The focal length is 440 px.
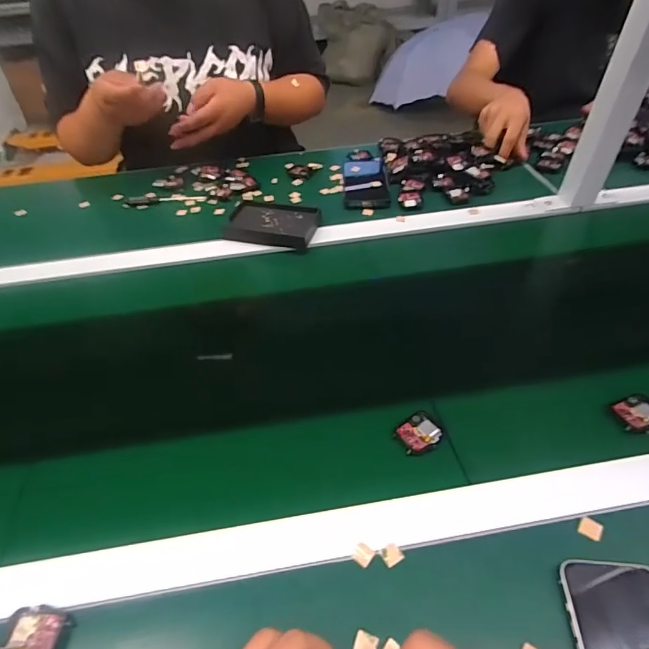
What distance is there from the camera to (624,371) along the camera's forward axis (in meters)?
0.71

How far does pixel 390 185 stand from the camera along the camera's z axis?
0.78 metres

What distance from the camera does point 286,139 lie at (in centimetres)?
108.0

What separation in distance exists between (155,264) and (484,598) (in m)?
0.58

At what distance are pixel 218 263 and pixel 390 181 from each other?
1.103ft

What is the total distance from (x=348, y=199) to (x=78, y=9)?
0.58m

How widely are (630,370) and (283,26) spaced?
0.87m

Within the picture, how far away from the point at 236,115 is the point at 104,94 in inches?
8.59

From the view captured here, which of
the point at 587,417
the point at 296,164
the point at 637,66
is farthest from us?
the point at 296,164

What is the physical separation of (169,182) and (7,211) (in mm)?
280

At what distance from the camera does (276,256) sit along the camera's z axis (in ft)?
2.18

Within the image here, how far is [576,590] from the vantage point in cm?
32.2

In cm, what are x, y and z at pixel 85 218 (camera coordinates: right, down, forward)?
(-42.0, -18.3, 76.1)

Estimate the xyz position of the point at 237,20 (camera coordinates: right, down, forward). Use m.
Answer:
(-0.161, -0.554, 0.824)

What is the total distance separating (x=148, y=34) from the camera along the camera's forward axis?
81.9 centimetres

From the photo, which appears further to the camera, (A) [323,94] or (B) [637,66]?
(A) [323,94]

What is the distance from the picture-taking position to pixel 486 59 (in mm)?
1075

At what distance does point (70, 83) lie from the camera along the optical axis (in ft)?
2.80

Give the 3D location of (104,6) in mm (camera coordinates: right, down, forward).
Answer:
(-388, -555, 782)

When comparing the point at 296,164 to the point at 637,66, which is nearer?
the point at 637,66

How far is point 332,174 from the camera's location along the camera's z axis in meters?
0.84

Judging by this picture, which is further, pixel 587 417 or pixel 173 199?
pixel 173 199

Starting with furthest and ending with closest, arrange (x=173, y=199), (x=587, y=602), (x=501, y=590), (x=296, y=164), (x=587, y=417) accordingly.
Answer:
(x=296, y=164) > (x=173, y=199) > (x=587, y=417) > (x=501, y=590) > (x=587, y=602)
